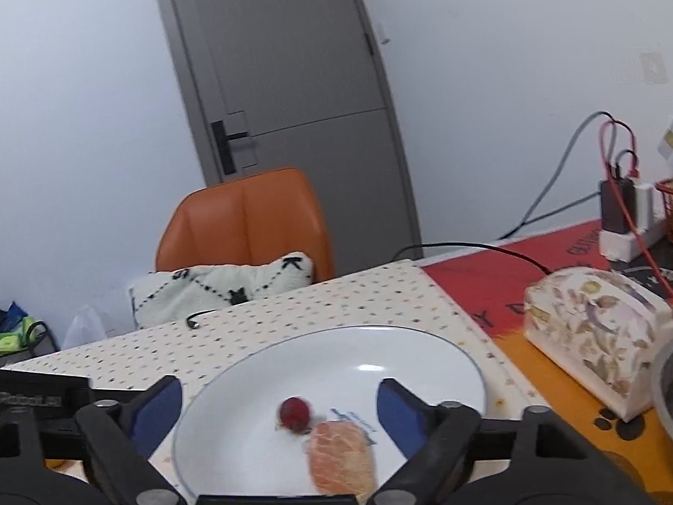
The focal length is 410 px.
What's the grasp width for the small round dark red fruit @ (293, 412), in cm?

Roughly 2.5 cm.

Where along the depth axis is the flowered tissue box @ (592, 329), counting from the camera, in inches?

Roughly 8.5 in.

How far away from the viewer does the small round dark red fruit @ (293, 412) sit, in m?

Roughly 0.281 m.

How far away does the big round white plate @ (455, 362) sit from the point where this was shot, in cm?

Roughly 26.1 cm.

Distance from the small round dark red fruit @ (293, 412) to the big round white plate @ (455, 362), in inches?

Roughly 4.7 in.

